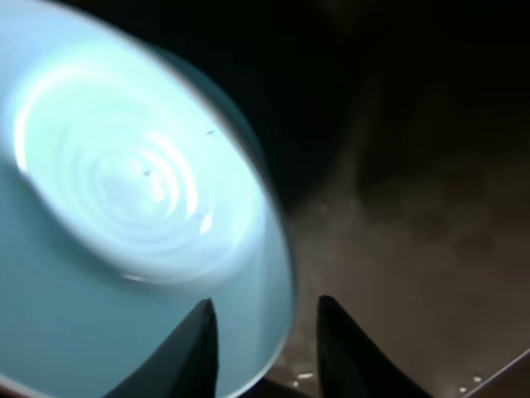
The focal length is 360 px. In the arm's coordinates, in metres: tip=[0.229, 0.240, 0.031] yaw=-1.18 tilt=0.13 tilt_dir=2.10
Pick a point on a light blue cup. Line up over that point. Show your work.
Light blue cup: pixel (28, 305)
Spot straight below the gripper: (269, 272)
Error right in the picture ~ -0.081 m
Error up in the picture ~ -0.014 m
Picture right, in the arm's axes = (cos(yaw), sin(yaw)) = (cos(-1.18), sin(-1.18)) = (0.381, -0.925)
Picture up, in the arm's axes = (-sin(yaw), cos(yaw)) = (0.925, 0.381)
Move = error right * picture right + error up * picture up = -0.081 * (0.381, -0.925) + (-0.014) * (0.925, 0.381) = (-0.044, 0.070) m
Target = tip + move = (0.229, 0.240) + (-0.044, 0.070) = (0.185, 0.310) m
Length of the move = sqrt((-0.044)**2 + 0.070**2) = 0.083 m
Already lined up (within 0.02 m)? 0.083 >= 0.02, so no
